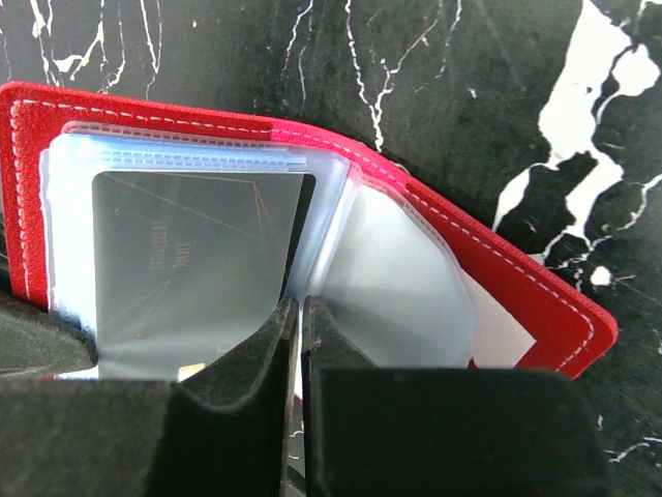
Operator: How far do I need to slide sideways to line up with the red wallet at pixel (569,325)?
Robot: right by 6cm
